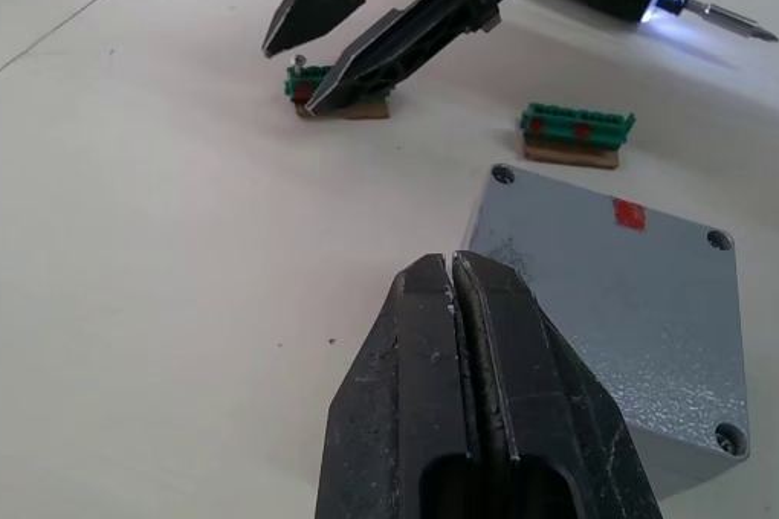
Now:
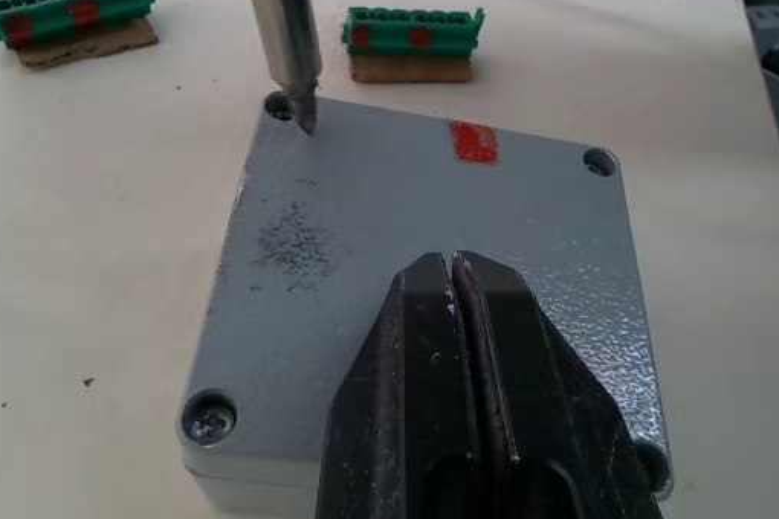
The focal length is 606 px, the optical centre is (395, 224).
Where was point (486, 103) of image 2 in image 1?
[629, 185]
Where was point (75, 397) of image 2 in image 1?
[333, 348]
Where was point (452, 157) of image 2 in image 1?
[613, 224]
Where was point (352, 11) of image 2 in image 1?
[531, 105]
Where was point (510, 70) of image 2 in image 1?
[651, 162]
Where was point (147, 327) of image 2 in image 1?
[379, 311]
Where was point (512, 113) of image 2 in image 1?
[650, 196]
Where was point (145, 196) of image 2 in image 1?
[378, 224]
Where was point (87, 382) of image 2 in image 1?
[340, 340]
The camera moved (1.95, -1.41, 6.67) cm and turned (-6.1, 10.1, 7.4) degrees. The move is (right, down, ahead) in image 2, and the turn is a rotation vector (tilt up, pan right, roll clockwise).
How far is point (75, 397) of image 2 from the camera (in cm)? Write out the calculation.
In image 1: (333, 348)
Lens distortion: small
Without the rotation = (333, 348) rotated by (6.1, -10.1, -7.4) degrees = (237, 299)
Disparity in x = 237 - 75 = 162 px
Pixels from centre = 237 - 395 = -158 px
Depth = (focal length · move right - pixels from centre · move ahead) / disparity = (606 · 1.95 - (-158) · 6.67) / 162 = (1181.7 - (-1053.86)) / 162 = 2235.56 / 162 = 13.8 cm
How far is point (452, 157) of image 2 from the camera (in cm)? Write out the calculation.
In image 1: (613, 224)
Lens distortion: small
Without the rotation = (613, 224) rotated by (6.1, -10.1, -7.4) degrees = (494, 140)
Disparity in x = 494 - 452 = 42 px
Pixels from centre = 494 - 395 = 99 px
Depth = (focal length · move right - pixels from centre · move ahead) / disparity = (606 · 1.95 - 99 · 6.67) / 42 = (1181.7 - 660.33) / 42 = 521.37 / 42 = 12.4 cm
